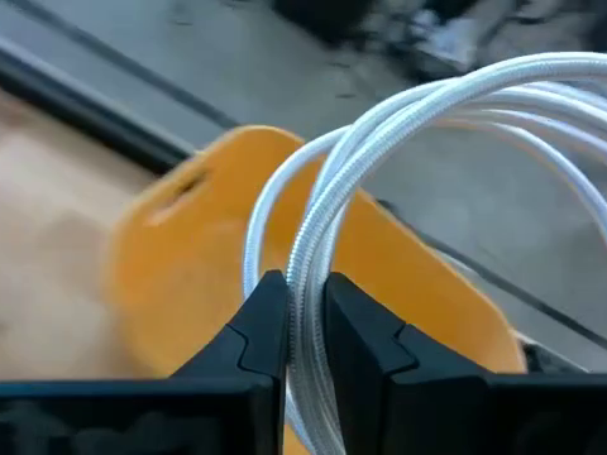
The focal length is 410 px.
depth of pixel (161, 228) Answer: Around 19.8 cm.
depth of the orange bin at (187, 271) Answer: Around 23.3 cm.
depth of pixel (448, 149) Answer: Around 251.6 cm.
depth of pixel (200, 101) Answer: Around 168.6 cm.
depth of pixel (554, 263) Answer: Around 242.4 cm.
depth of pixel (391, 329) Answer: Around 7.7 cm.
